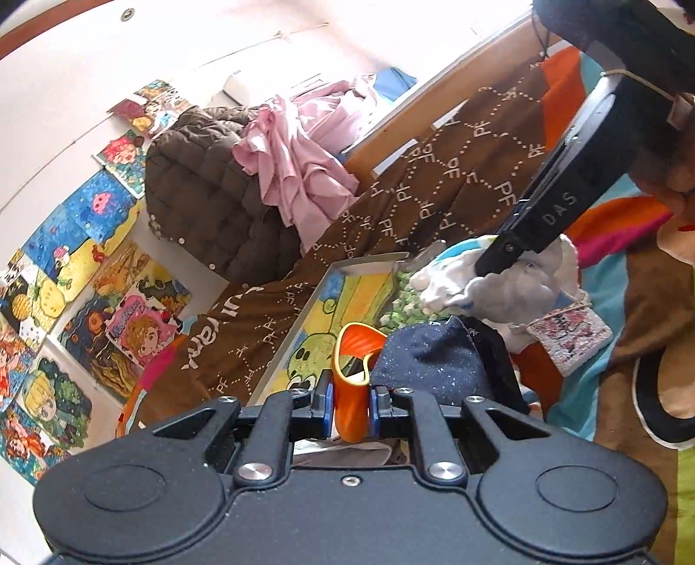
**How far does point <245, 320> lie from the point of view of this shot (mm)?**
757

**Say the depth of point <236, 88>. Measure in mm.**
1448

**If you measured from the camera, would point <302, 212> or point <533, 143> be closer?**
point <533, 143>

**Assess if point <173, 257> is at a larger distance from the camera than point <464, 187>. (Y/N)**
Y.

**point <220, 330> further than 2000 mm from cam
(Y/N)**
N.

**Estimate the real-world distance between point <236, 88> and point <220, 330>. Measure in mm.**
1464

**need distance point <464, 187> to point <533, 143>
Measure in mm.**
121

